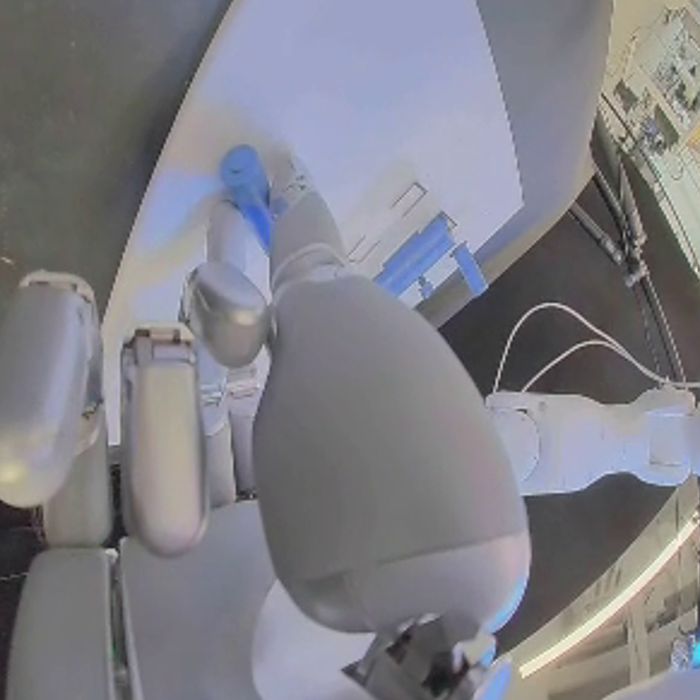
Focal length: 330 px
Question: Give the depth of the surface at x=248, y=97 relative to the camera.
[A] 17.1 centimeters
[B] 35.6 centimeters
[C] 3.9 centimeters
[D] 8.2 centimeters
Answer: [D]

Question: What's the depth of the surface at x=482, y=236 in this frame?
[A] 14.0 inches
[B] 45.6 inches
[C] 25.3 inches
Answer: [A]

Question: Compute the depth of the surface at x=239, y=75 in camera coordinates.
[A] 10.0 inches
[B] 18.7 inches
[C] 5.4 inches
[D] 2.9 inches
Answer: [D]

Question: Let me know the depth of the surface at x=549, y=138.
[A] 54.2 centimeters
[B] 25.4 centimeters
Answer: [B]

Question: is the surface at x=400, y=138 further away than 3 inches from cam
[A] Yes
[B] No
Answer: [A]

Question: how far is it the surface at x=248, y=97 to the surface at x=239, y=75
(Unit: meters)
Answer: 0.008 meters

